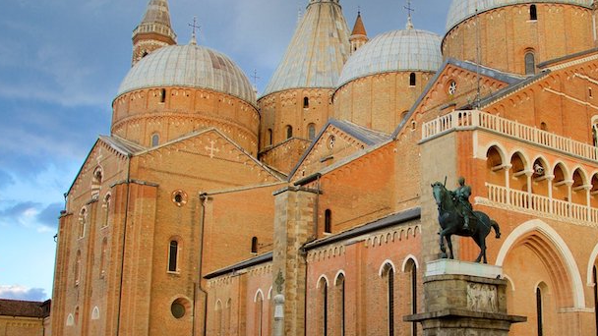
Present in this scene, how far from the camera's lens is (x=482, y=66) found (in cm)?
3412

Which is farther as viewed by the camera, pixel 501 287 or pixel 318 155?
pixel 318 155

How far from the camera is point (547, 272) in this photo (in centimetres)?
2765

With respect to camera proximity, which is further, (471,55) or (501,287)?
(471,55)

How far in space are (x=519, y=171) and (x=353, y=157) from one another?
8.84m

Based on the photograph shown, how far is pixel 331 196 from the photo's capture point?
33480mm

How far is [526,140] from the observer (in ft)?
90.3

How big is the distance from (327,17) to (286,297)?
2750cm

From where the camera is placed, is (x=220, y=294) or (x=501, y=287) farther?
(x=220, y=294)

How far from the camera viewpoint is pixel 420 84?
42583mm

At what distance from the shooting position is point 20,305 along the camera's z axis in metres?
54.1

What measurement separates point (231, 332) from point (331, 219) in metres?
7.94

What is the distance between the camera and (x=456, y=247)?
24.3 m

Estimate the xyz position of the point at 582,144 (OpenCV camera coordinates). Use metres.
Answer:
(10.56, -0.90, 29.50)

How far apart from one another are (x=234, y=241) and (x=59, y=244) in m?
11.0

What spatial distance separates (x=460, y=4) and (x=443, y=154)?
14180 millimetres

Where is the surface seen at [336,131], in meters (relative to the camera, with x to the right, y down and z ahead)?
(1.93, -1.85, 41.24)

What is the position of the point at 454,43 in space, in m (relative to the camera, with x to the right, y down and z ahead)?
(7.31, -5.85, 38.06)

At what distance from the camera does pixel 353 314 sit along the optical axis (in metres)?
29.0

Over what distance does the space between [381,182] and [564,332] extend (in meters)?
10.6

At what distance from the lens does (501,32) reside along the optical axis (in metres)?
35.9

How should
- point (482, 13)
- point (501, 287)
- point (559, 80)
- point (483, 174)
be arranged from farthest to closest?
point (482, 13)
point (559, 80)
point (483, 174)
point (501, 287)

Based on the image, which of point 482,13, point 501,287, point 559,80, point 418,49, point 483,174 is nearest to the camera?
point 501,287
